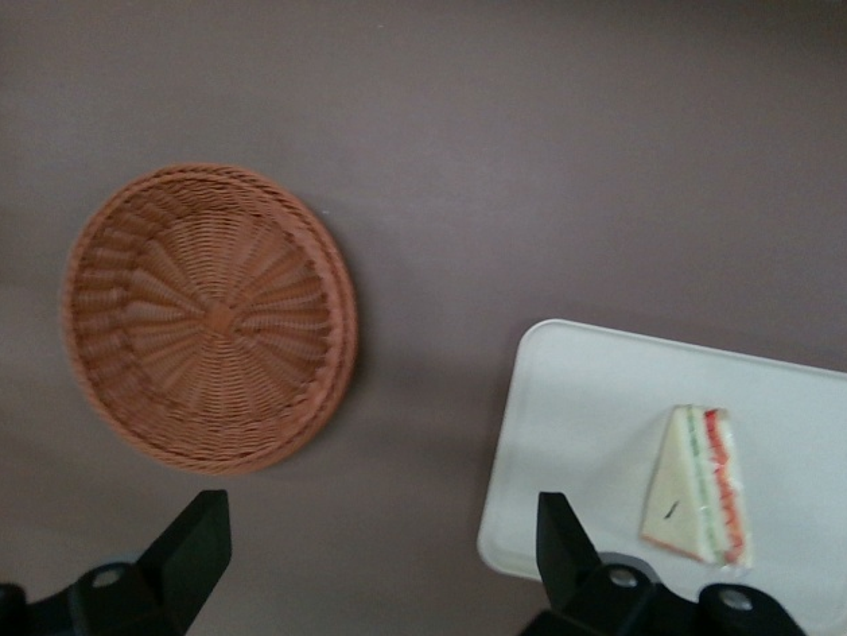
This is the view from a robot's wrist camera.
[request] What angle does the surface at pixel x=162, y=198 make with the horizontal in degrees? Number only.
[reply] 60
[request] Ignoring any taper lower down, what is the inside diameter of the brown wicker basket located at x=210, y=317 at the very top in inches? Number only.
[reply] 10.8
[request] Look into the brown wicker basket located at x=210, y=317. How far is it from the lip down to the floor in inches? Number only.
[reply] 1.7
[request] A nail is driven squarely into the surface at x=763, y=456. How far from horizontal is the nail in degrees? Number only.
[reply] 90
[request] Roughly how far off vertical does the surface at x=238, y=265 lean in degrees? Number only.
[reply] 88
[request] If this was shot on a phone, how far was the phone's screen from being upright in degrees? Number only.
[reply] 82
